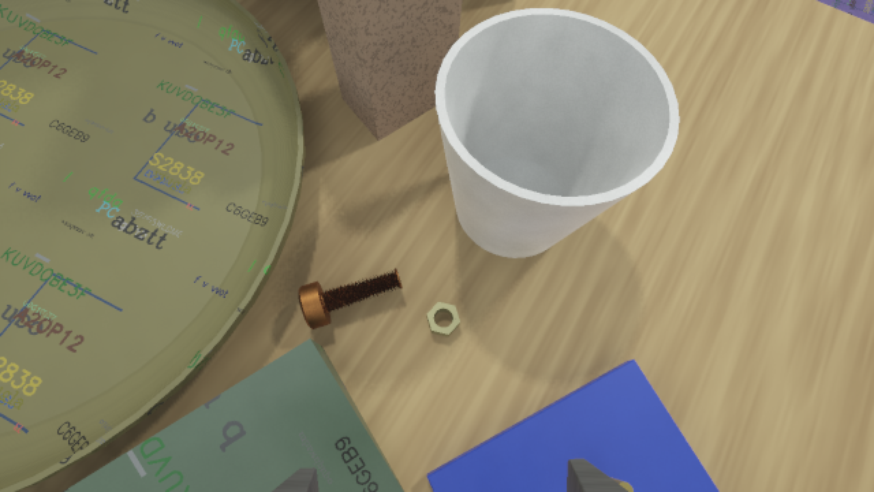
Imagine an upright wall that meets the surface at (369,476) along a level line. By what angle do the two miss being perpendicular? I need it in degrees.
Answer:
17 degrees.
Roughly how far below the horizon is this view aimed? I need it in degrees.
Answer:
68 degrees.
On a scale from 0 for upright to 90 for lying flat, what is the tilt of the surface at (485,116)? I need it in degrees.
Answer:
9 degrees.
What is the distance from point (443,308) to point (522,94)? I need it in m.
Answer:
0.098 m.
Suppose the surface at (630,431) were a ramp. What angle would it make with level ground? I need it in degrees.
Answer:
0 degrees.
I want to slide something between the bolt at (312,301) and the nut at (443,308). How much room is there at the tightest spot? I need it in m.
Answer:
0.015 m.
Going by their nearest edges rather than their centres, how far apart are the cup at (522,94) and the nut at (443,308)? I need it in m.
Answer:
0.031 m.
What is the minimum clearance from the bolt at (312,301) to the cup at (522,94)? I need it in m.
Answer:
0.037 m.
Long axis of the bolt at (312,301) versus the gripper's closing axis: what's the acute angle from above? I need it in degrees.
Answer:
17 degrees.
